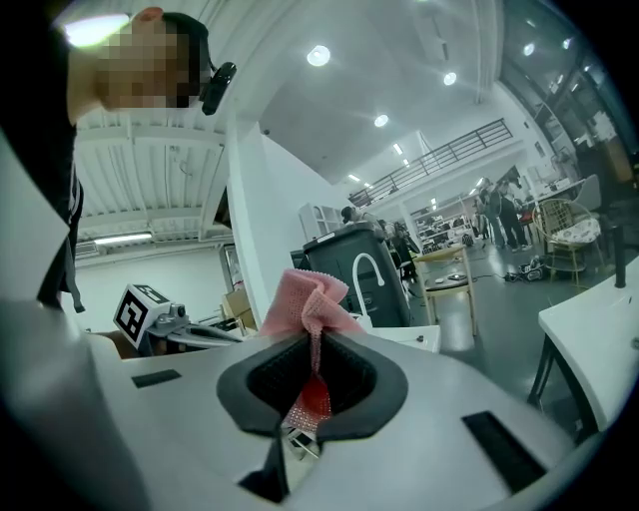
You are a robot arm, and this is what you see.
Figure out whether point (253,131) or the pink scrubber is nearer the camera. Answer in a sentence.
That's the pink scrubber.
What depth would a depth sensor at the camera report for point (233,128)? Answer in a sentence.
It's 101.2 cm away.
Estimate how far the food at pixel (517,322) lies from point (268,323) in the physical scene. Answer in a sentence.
I can't find the food in this picture.
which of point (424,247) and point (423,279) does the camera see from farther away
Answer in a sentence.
That's point (424,247).
